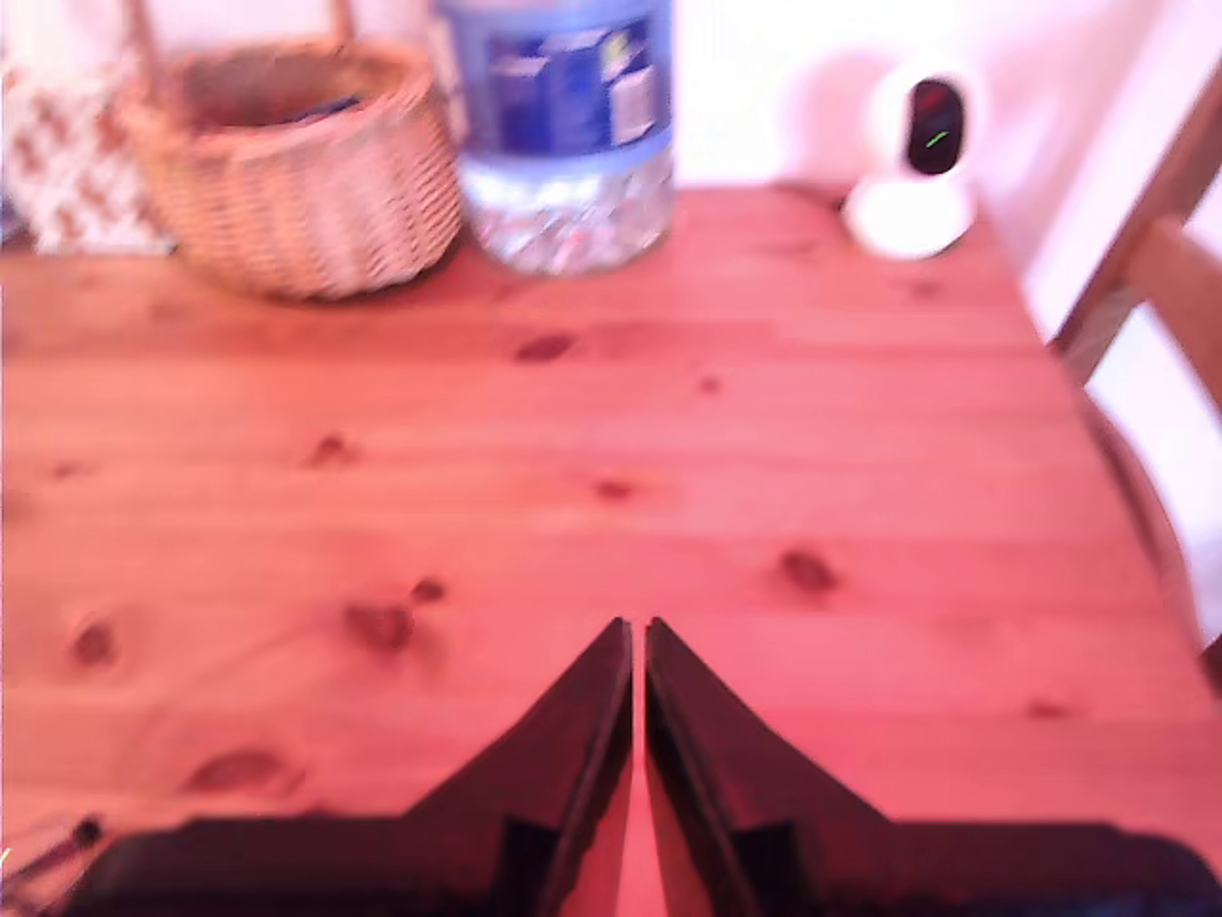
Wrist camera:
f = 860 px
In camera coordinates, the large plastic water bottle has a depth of 21.3 inches.
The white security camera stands 4.6 inches high.
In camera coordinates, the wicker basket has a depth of 20.5 inches.
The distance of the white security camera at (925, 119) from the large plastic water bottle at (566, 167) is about 8.8 inches.
